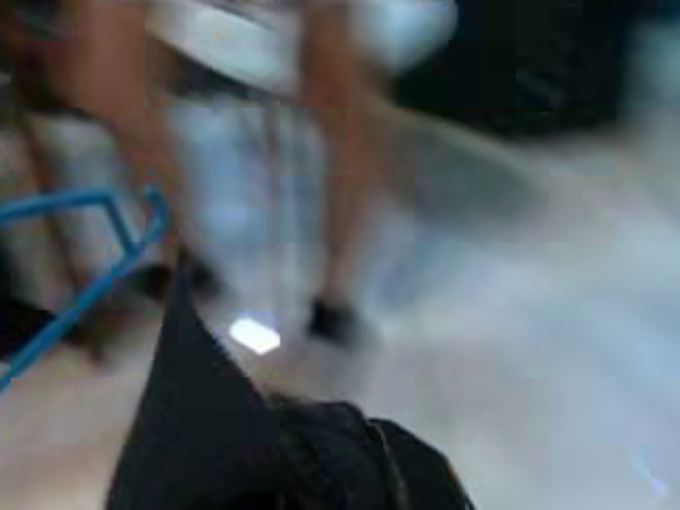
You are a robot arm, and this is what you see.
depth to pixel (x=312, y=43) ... 1022mm
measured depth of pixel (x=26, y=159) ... 1078mm
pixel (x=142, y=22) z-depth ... 1003mm
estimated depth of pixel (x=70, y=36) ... 1014mm
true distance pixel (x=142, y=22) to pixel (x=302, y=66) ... 194mm
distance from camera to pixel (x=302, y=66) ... 1046mm
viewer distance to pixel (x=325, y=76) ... 1047mm
